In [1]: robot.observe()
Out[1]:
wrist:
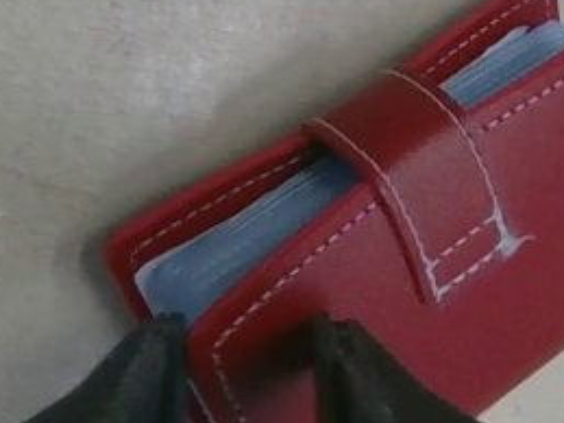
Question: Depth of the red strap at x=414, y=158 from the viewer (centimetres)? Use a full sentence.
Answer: Relative to the camera, the red strap at x=414, y=158 sits at a depth of 15.6 centimeters.

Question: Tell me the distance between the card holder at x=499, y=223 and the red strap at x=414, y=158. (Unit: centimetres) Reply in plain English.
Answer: Straight-line distance, the card holder at x=499, y=223 to the red strap at x=414, y=158: 2.4 centimeters.

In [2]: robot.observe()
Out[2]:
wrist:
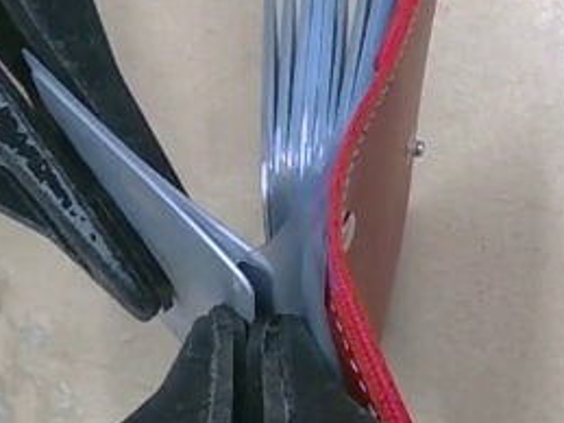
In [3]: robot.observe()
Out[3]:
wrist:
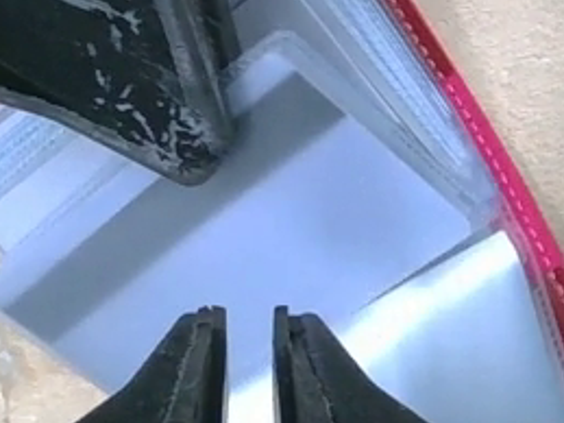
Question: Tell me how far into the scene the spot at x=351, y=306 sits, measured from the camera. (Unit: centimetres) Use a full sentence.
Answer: The z-distance from the camera to the spot at x=351, y=306 is 18.9 centimeters.

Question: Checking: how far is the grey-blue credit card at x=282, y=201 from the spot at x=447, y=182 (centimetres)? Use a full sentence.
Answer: A straight line from the grey-blue credit card at x=282, y=201 to the spot at x=447, y=182 would be 3.2 centimeters long.

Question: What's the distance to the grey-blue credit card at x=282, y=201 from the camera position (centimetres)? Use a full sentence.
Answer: The distance between the lens and the grey-blue credit card at x=282, y=201 is 17.7 centimeters.

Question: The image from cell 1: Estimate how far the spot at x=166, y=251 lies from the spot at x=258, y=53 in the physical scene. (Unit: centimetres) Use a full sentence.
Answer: The actual distance between the spot at x=258, y=53 and the spot at x=166, y=251 is close to 4.1 centimeters.

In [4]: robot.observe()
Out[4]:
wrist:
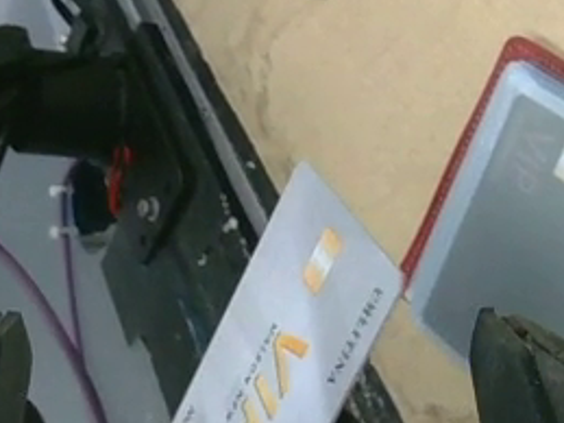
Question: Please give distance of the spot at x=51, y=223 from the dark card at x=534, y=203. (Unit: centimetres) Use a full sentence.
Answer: Measured point to point, the spot at x=51, y=223 and the dark card at x=534, y=203 are 45.7 centimeters apart.

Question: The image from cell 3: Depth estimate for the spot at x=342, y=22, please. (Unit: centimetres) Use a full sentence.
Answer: Relative to the camera, the spot at x=342, y=22 sits at a depth of 18.2 centimeters.

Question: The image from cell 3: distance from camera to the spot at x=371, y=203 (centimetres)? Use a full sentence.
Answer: The range from the camera to the spot at x=371, y=203 is 17.7 centimeters.

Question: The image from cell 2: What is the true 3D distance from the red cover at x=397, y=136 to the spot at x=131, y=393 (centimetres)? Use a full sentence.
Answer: The vector from the red cover at x=397, y=136 to the spot at x=131, y=393 has a length of 15.5 centimeters.

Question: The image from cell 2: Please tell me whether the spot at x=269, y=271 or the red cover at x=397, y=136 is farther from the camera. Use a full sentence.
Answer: Of the spot at x=269, y=271 and the red cover at x=397, y=136, the camera is farther from the red cover at x=397, y=136.

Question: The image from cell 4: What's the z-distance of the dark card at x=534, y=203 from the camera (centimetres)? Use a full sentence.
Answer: Seen from the camera, the dark card at x=534, y=203 lies at a depth of 29.0 centimeters.

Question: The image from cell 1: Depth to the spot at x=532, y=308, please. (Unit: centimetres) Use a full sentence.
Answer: From the lens, the spot at x=532, y=308 is about 18.3 centimeters away.

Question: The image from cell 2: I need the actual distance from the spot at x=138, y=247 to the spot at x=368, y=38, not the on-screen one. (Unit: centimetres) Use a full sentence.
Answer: Measured in 3D, the distance from the spot at x=138, y=247 to the spot at x=368, y=38 is 5.5 centimeters.

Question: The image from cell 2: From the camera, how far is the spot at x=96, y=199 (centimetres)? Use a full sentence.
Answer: Relative to the camera, the spot at x=96, y=199 sits at a depth of 16.6 centimeters.

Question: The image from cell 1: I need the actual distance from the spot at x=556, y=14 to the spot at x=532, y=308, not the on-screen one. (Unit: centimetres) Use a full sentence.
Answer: The 3D distance between the spot at x=556, y=14 and the spot at x=532, y=308 comes to 5.9 centimeters.

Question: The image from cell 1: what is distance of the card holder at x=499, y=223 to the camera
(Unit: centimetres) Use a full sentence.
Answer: From the lens, the card holder at x=499, y=223 is about 17.0 centimeters away.

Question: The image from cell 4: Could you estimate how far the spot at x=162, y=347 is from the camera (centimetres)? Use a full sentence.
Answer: The camera is separated from the spot at x=162, y=347 by 52.3 centimeters.

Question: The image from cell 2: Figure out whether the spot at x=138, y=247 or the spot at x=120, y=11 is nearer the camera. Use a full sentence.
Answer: Comparing the spot at x=120, y=11 with the spot at x=138, y=247, the nearer to the camera is the spot at x=138, y=247.

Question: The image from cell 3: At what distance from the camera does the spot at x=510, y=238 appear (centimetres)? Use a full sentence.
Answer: The depth of the spot at x=510, y=238 is 18.4 centimeters.

